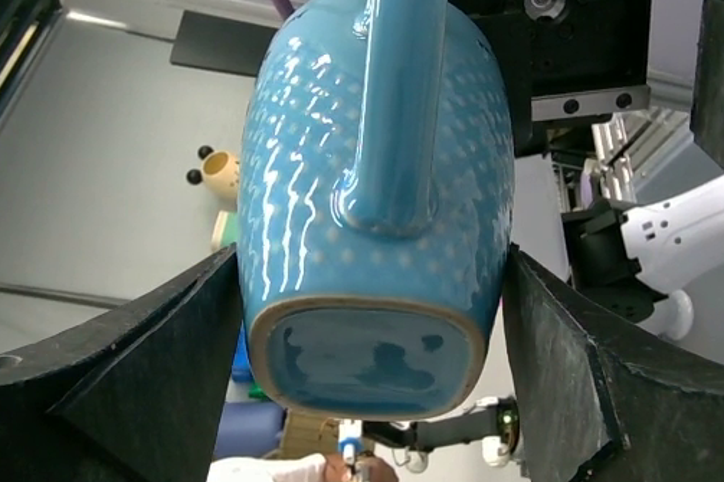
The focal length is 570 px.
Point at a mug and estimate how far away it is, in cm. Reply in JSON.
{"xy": [376, 199], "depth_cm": 10.7}
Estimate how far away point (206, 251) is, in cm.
259.4
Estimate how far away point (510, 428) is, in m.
0.958
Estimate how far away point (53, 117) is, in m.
2.822
